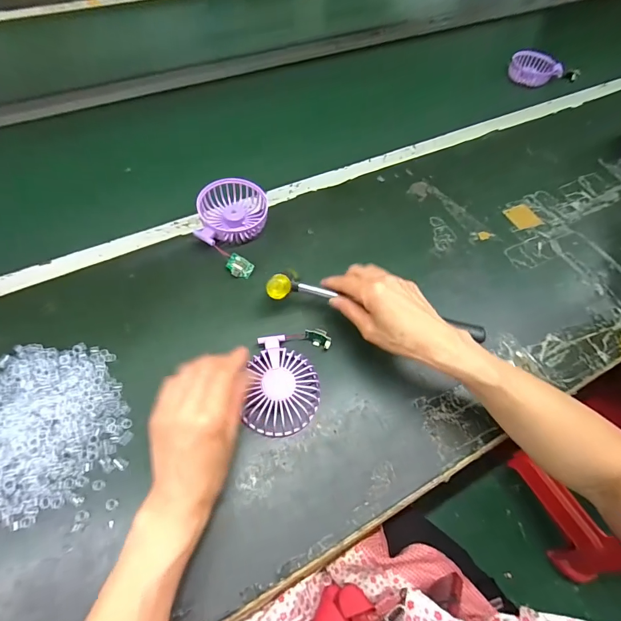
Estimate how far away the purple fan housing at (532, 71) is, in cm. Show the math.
Edges: (507, 69), (564, 69)
Actual size ≈ 12.4 cm
Apparent size = 564 - 507 = 57 px
Focal length ≈ 370 px
Distance from the camera = focal length × actual size / apparent size = 370 × 12.4 / 57 = 80.5 cm
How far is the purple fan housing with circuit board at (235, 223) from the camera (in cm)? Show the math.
Edges: (235, 177), (236, 278)
Actual size ≈ 13.2 cm
Apparent size = √((236 - 235)² + (278 - 177)²) = 101 px
Distance from the camera = focal length × actual size / apparent size = 370 × 13.2 / 101 = 48.4 cm
